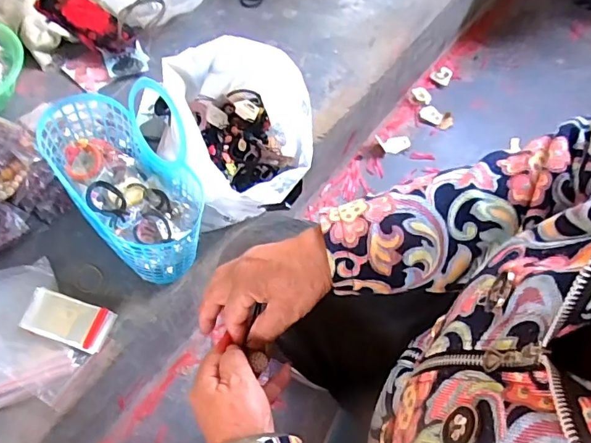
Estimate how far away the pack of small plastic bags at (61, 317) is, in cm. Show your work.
Opposite edges: (28, 306), (107, 335)
Actual size ≈ 12.1 cm
Apparent size = √((107 − 28)² + (335 − 306)²) = 84 px
Focal length ≈ 480 px
Distance = focal length × actual size ÷ apparent size = 480 × 12.1 ÷ 84 = 69.1 cm
